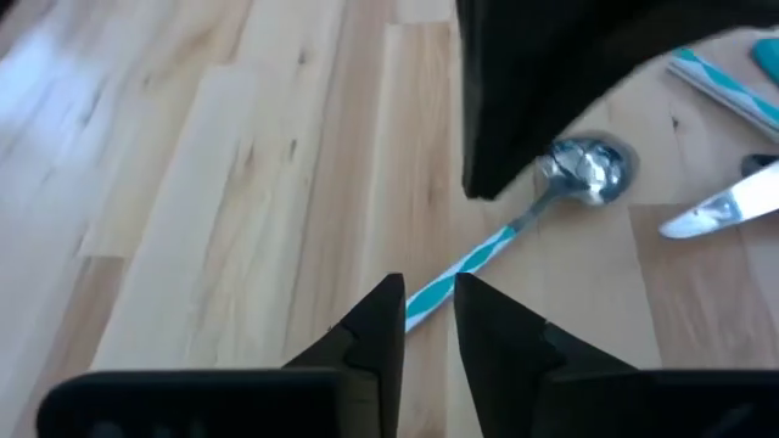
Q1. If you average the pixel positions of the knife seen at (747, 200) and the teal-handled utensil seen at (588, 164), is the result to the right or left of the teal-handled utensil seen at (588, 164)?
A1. Right.

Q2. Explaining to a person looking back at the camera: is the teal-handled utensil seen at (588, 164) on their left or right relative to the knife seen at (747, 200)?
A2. Right.

